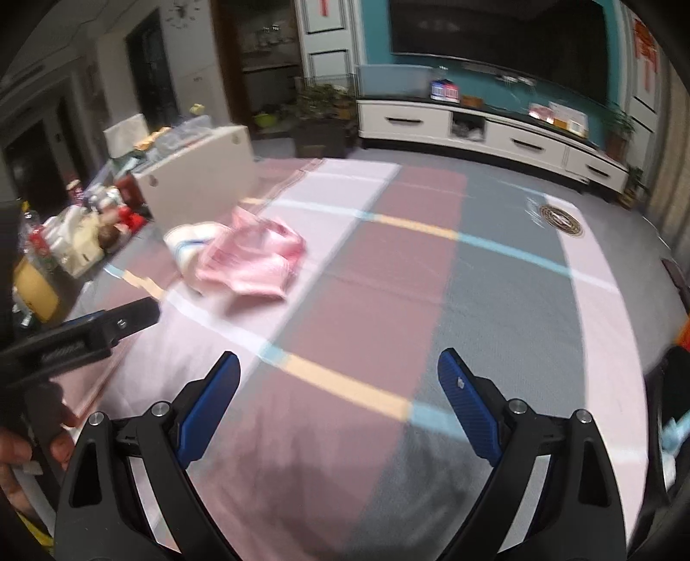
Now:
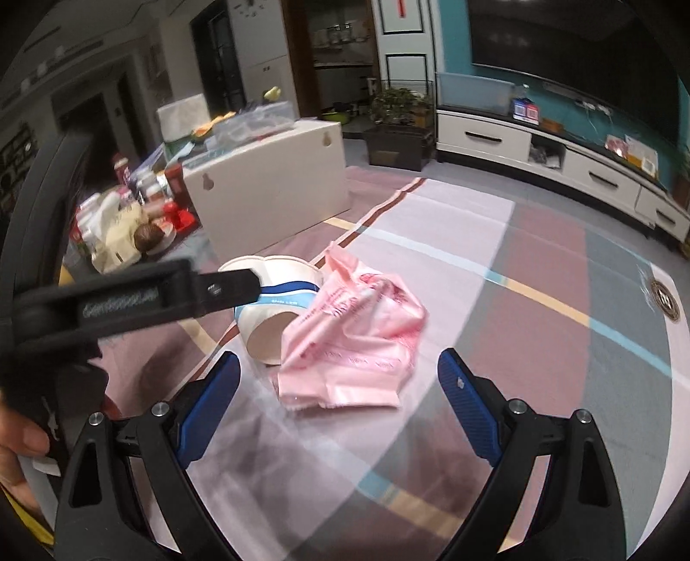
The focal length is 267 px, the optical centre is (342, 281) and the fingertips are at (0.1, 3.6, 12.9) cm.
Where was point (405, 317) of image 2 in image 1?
[286, 243]
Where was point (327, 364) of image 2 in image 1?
[229, 267]
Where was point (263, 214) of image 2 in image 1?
[195, 201]
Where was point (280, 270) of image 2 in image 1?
[204, 230]
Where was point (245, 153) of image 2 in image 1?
[178, 157]
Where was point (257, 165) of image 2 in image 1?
[188, 165]
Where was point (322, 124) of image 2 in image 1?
[236, 128]
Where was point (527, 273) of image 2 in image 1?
[396, 209]
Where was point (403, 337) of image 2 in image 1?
[285, 255]
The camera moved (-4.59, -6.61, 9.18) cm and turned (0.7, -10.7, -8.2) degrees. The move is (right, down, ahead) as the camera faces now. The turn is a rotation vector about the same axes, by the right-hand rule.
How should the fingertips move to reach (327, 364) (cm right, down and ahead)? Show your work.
Same point in image 1: (229, 267)
Lens distortion: small
Without the rotation = (229, 267) rotated by (-0.7, 10.7, 8.2) degrees = (287, 259)
Disparity in y = 259 − 364 = -105 px
Pixels from centre = 259 − 281 = -22 px
Depth = (focal length × move down − pixels from centre × move ahead) / disparity = (267 × (-6.61) − (-22) × 9.18) / (-105) = (-1764.87 − (-201.96)) / (-105) = -1562.91 / (-105) = 14.9 cm
Right of the camera ≈ -0.8 cm
Down from the camera ≈ 4.8 cm
From the fingertips = (right, down, depth) − fingertips = (-0.8, 4.8, 14.9) − (0.1, 3.6, 12.9) = (-0.9, 1.2, 2.0) cm
Would the fingertips close on that exact spot? no
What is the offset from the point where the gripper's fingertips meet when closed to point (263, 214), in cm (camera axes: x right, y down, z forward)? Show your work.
Same point in image 1: (195, 201)
Lens distortion: too large to triangulate
Estimated depth ≈ 28.4 cm
Right of the camera ≈ -8.8 cm
Down from the camera ≈ -7.5 cm
From the fingertips = (right, down, depth) − fingertips = (-8.8, -7.5, 28.4) − (0.1, 3.6, 12.9) = (-8.9, -11.1, 15.5) cm
Would the fingertips close on that exact spot? no
